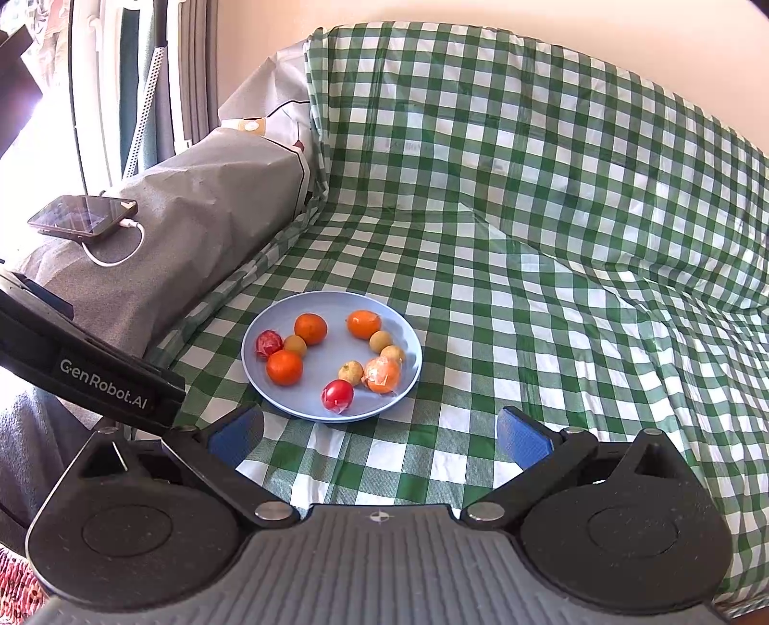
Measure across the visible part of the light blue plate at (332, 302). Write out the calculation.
True span ≈ 19.6 cm
Opposite edges: (240, 354), (422, 361)
Apparent span = √((422 - 240)² + (361 - 354)²) = 182 px
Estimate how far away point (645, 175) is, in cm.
54.6
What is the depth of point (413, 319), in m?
0.482
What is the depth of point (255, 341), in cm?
38.2
